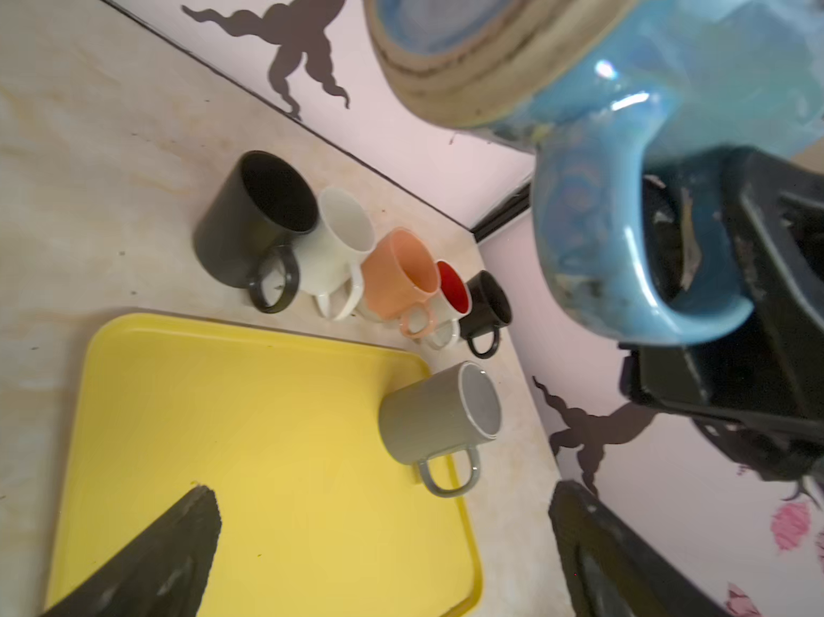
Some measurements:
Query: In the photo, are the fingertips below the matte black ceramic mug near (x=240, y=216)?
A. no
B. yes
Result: B. yes
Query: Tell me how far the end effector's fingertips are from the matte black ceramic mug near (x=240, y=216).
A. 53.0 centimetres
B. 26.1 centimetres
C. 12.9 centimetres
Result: B. 26.1 centimetres
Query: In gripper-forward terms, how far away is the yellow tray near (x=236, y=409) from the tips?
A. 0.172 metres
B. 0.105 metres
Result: A. 0.172 metres
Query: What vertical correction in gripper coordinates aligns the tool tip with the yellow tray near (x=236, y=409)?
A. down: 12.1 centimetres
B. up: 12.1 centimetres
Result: A. down: 12.1 centimetres
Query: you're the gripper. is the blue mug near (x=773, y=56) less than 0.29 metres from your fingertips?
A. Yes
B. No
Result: A. Yes
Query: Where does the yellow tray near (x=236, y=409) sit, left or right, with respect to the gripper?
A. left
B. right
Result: A. left
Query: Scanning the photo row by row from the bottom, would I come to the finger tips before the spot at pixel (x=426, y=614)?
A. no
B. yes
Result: A. no
